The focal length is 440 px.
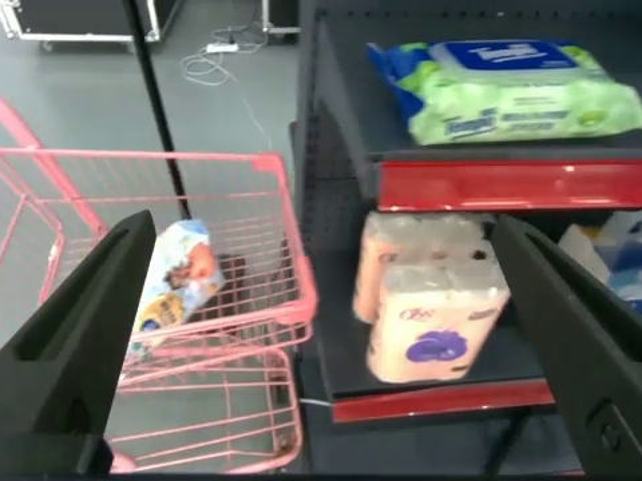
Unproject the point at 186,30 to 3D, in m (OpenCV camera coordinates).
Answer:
(-0.775, -1.207, 2.502)

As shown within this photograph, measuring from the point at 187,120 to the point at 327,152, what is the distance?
4.858 ft

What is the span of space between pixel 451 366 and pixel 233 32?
241.7 cm

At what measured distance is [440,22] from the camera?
1.826 ft

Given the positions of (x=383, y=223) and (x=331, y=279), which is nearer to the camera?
(x=383, y=223)

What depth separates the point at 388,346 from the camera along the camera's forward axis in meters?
0.605

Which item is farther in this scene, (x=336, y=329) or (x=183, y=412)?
(x=183, y=412)

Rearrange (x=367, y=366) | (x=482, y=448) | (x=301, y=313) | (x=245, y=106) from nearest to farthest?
1. (x=301, y=313)
2. (x=367, y=366)
3. (x=482, y=448)
4. (x=245, y=106)

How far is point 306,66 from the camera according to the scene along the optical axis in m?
0.574

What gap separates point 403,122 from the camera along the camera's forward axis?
0.379 metres

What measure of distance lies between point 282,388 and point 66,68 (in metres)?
2.026

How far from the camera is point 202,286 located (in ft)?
2.011

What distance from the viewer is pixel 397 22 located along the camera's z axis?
54.9 centimetres

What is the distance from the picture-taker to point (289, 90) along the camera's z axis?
2.188 metres

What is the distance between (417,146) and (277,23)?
7.484 feet

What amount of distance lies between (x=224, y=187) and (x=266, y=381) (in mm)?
835

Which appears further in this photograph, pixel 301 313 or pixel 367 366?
pixel 367 366

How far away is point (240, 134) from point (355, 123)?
5.373ft

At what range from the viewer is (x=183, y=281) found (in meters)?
0.585

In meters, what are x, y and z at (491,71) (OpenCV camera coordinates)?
(0.127, -0.127, 0.342)

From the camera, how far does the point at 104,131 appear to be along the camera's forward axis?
6.145 ft

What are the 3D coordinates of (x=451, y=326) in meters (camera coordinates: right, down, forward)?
(0.165, 0.111, 0.578)

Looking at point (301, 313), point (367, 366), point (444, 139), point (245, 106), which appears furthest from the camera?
point (245, 106)
